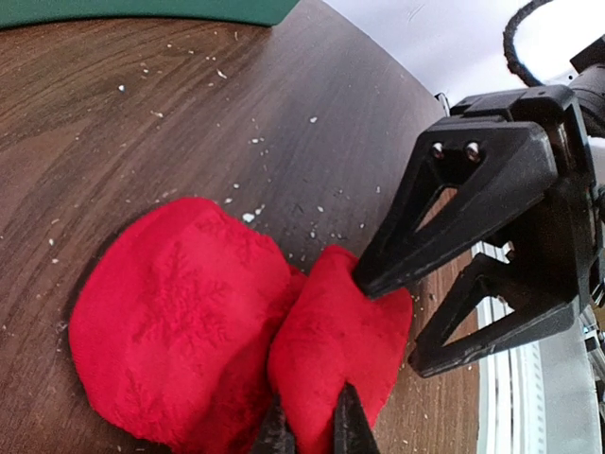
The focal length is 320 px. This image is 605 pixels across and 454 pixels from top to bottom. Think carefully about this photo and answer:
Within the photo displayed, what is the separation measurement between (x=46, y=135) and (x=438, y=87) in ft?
2.063

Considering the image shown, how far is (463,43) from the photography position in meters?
0.464

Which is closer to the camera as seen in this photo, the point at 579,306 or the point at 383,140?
the point at 579,306

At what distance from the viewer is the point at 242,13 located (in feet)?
0.670

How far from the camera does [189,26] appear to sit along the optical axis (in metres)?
0.176

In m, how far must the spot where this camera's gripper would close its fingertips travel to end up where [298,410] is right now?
0.021

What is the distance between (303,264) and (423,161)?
0.222 feet

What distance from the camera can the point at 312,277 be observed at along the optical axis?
11.0 centimetres

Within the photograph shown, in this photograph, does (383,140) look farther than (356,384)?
Yes

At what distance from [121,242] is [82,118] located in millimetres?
65

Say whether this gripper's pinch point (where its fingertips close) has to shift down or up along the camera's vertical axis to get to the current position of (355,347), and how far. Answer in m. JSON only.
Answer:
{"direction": "up", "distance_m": 0.017}

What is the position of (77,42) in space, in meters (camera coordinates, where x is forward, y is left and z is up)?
(0.115, 0.124, 0.102)

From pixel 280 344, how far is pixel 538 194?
9.2 cm

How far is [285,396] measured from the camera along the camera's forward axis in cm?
7.6

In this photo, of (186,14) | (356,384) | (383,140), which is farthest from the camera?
(383,140)

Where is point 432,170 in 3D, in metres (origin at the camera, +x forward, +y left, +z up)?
(0.123, -0.050, 0.027)

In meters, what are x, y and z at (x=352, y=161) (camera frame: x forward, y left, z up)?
(0.206, -0.027, 0.049)

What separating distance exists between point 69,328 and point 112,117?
8.9cm

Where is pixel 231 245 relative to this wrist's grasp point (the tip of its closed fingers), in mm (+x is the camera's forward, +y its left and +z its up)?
(10, 27, 49)

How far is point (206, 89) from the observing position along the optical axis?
0.156 meters

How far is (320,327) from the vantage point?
3.62 inches

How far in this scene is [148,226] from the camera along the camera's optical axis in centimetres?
9.3

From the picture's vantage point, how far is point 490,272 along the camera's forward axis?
0.473ft

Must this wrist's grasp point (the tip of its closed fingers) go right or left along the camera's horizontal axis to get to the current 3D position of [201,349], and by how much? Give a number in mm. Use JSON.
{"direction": "left", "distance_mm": 32}

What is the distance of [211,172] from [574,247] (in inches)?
5.98

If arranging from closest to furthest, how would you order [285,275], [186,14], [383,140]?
[285,275] < [186,14] < [383,140]

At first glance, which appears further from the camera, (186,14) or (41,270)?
(186,14)
